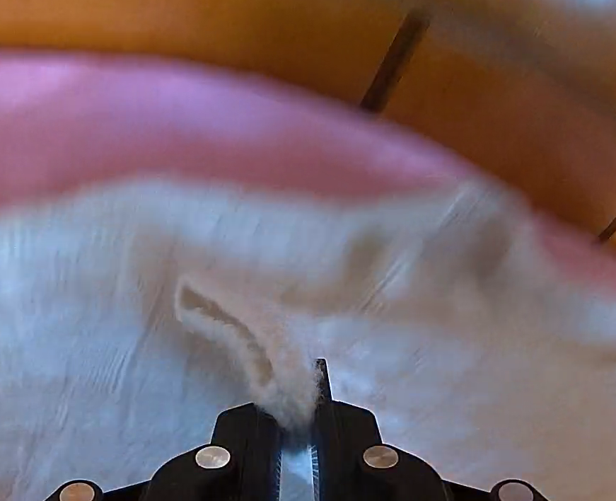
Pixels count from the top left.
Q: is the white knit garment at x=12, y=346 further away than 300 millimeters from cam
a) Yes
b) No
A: b
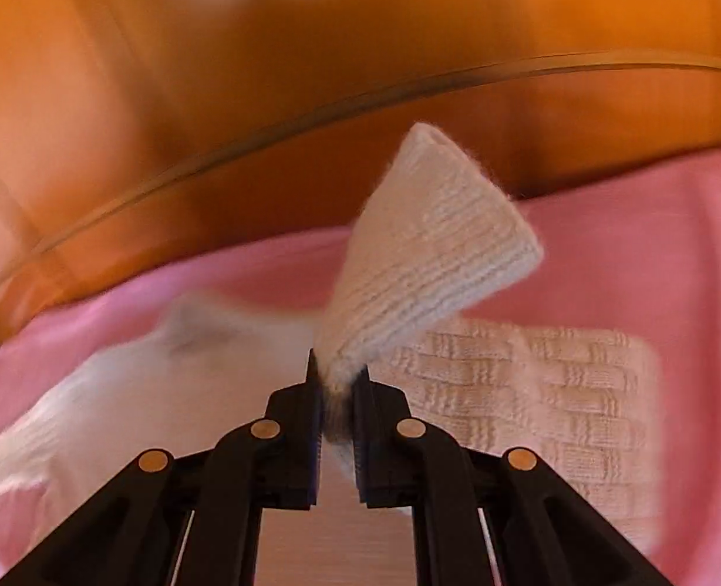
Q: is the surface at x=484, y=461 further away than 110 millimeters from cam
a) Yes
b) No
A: b
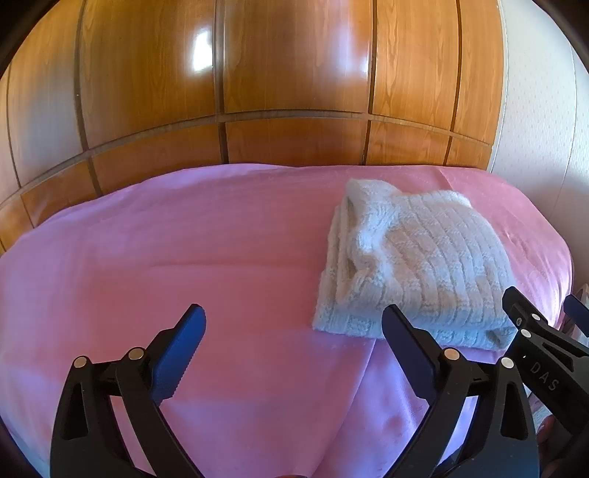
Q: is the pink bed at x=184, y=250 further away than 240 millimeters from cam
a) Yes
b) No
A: a
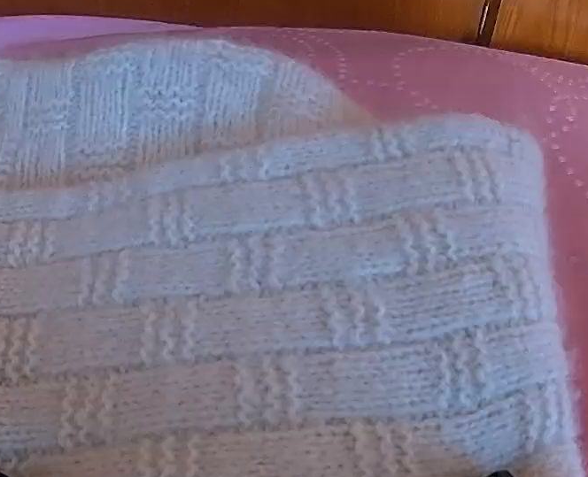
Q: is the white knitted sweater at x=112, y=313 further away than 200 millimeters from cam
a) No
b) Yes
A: a
